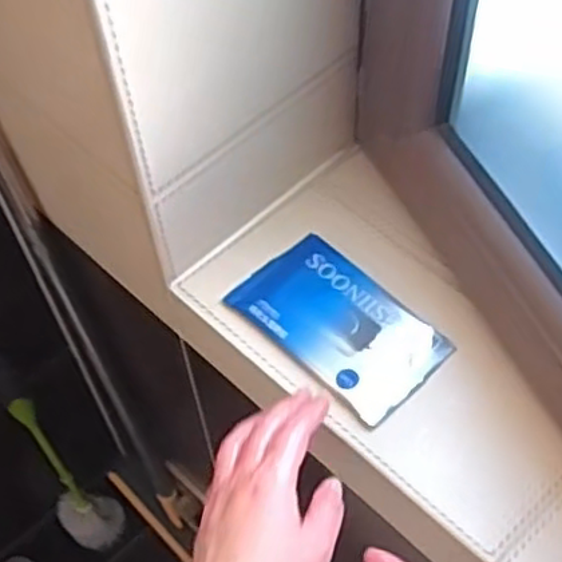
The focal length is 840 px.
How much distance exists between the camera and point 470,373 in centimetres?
59.7

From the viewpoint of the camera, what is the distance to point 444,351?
0.570 metres

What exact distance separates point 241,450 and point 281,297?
0.144m

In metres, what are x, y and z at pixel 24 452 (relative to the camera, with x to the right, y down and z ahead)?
(-0.342, 0.234, 1.131)

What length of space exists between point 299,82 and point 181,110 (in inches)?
4.06

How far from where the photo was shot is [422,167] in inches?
23.94

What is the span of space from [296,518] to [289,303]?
19.2 centimetres

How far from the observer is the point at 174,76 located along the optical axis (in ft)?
1.677

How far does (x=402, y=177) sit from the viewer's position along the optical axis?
63.5 cm

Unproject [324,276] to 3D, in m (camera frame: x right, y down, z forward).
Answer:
(0.032, -0.002, 0.604)

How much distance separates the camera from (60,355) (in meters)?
1.072

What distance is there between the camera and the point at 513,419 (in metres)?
0.566

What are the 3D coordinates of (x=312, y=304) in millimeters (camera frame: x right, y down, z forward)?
(23, 18, 595)

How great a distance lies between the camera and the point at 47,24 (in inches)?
25.64

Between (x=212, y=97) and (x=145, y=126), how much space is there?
5.3 centimetres

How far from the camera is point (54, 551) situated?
1.237 metres
